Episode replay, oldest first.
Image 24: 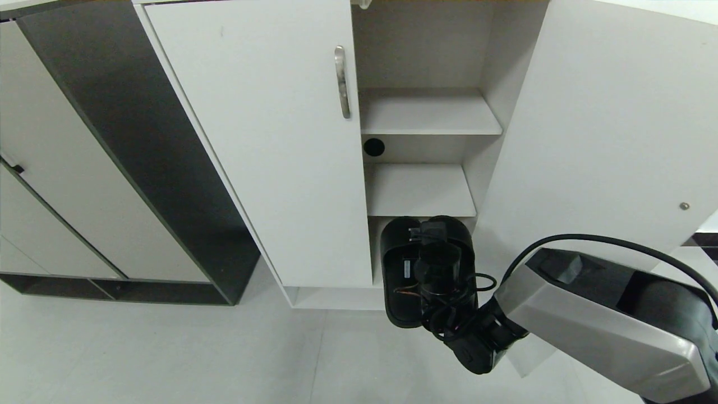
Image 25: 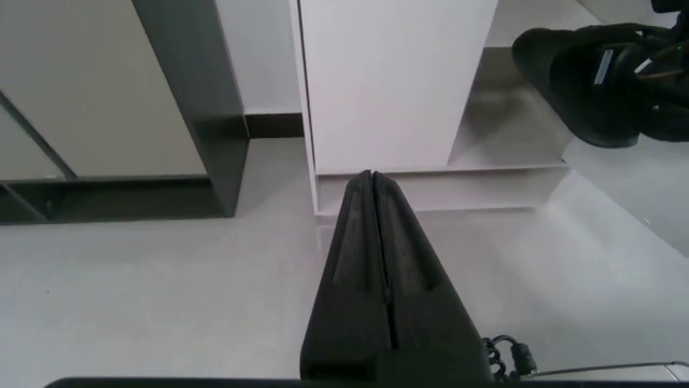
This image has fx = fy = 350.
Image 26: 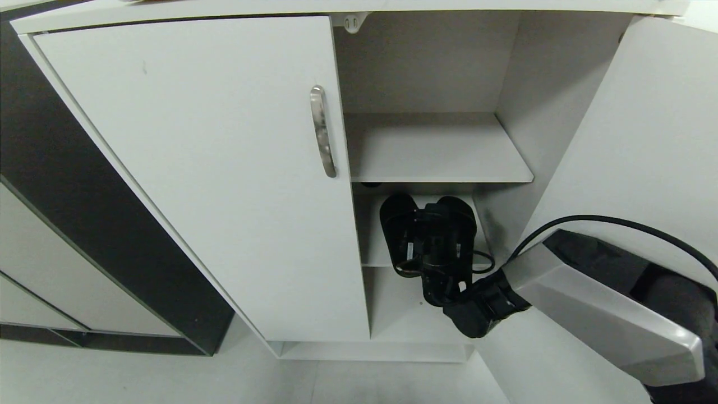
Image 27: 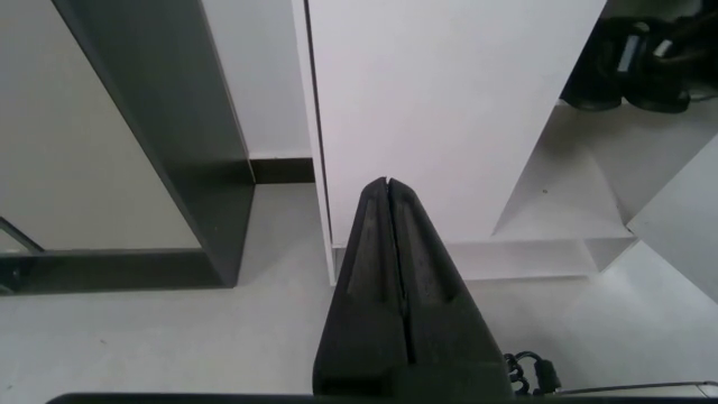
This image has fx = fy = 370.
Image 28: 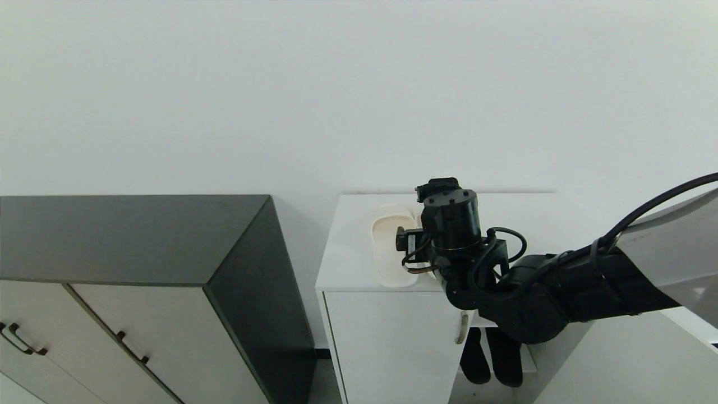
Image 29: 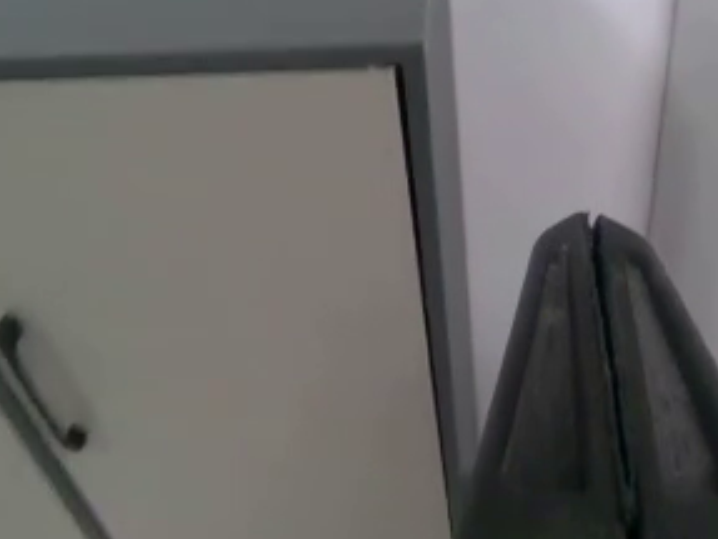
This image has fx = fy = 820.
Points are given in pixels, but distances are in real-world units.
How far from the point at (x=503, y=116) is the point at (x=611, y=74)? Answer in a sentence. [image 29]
Measured in 3D, the distance from the point at (x=611, y=74) to the point at (x=503, y=116) is 0.094 m.

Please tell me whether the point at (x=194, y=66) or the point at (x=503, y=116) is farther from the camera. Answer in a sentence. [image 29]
Of the point at (x=194, y=66) and the point at (x=503, y=116), the one farther from the camera is the point at (x=503, y=116).

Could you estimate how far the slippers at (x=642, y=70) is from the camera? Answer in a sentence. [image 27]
The slippers at (x=642, y=70) sit 0.424 m from the camera.

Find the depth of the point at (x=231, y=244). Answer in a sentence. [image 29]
The distance from the camera to the point at (x=231, y=244) is 0.429 m.

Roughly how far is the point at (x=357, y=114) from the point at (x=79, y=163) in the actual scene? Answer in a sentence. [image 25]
From the point at (x=357, y=114) to the point at (x=79, y=163) it is 0.489 m.

